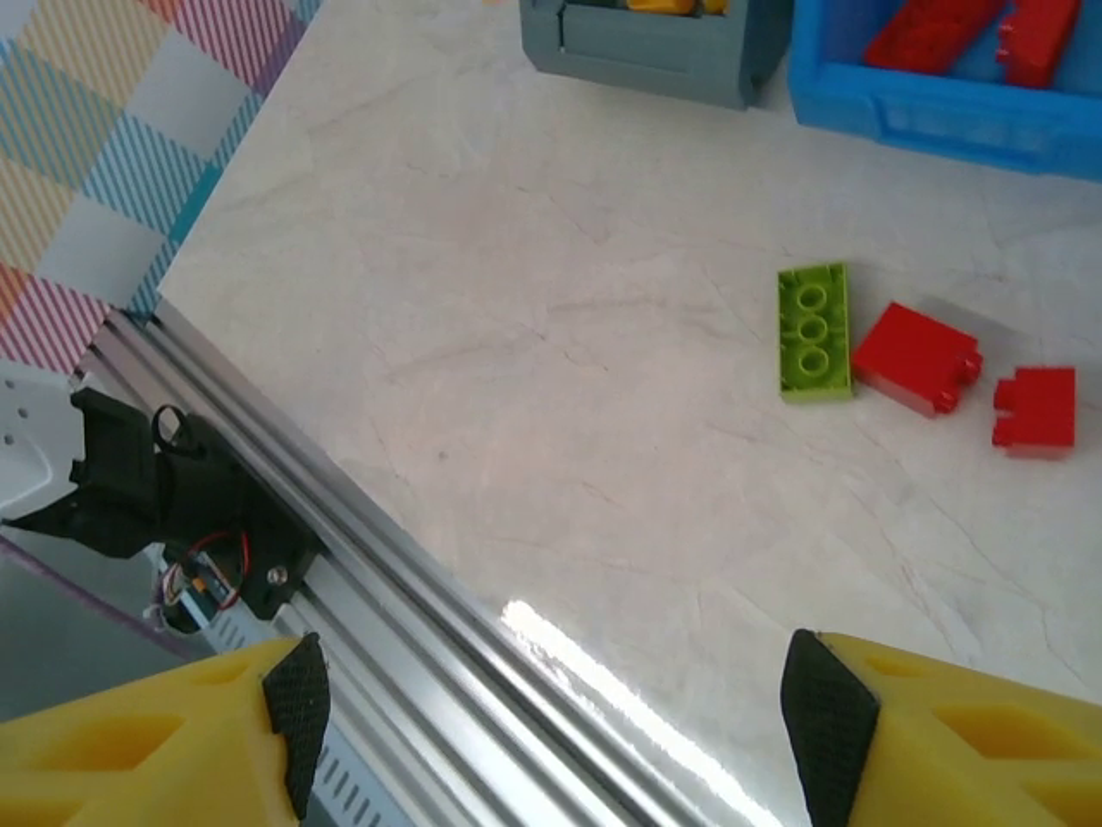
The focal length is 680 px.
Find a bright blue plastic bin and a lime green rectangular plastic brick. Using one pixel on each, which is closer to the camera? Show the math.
Bright blue plastic bin: at (966, 116), depth ≈ 28.0 cm
Lime green rectangular plastic brick: at (813, 293), depth ≈ 32.7 cm
Compare the depths: 28.0 < 32.7
Answer: bright blue plastic bin
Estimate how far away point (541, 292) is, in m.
0.426
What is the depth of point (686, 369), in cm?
36.6
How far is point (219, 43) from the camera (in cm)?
64.5
